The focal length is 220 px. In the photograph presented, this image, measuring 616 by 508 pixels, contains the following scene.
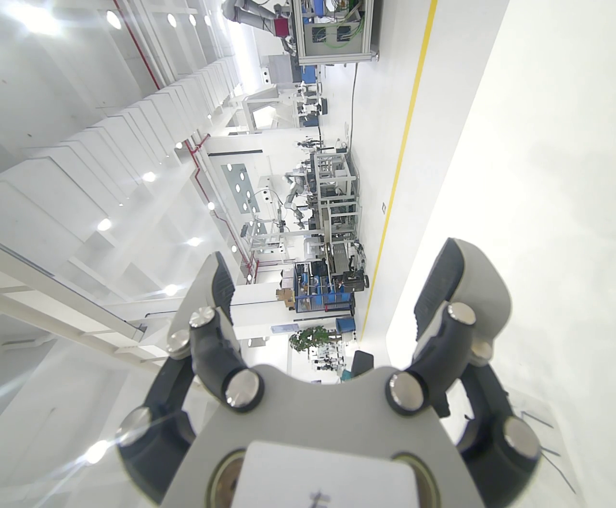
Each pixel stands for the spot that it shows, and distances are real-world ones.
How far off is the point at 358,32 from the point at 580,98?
121.61 inches

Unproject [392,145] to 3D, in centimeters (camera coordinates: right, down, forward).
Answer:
(73.6, -102.3, 236.4)

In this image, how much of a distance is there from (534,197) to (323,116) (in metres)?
6.954

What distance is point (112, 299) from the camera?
4.213 meters

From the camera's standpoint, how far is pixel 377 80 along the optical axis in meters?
2.663

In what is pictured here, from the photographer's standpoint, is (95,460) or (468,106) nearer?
(468,106)

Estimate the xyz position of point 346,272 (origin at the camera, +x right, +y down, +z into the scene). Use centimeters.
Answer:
(41.1, 71.3, 446.5)

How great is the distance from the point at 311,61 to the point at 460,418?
3.171 metres

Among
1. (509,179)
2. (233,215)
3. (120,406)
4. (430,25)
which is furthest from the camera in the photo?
(233,215)

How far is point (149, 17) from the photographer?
3352 millimetres

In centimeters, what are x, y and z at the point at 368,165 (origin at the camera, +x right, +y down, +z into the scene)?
(66.7, -113.5, 336.6)

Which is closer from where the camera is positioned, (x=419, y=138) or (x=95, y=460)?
(x=419, y=138)

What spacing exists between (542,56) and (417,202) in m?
1.858

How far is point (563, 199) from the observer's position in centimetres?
19.4

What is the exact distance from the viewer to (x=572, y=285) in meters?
0.193

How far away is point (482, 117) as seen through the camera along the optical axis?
0.274 meters

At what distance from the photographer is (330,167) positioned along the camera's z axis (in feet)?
13.687

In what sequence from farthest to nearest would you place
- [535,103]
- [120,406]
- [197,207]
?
[197,207] > [120,406] > [535,103]

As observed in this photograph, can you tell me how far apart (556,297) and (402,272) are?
231.7cm

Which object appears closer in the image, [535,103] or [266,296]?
[535,103]

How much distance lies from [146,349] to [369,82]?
6803 mm

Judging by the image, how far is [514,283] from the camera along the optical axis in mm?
252

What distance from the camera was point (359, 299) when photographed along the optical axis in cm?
501.5
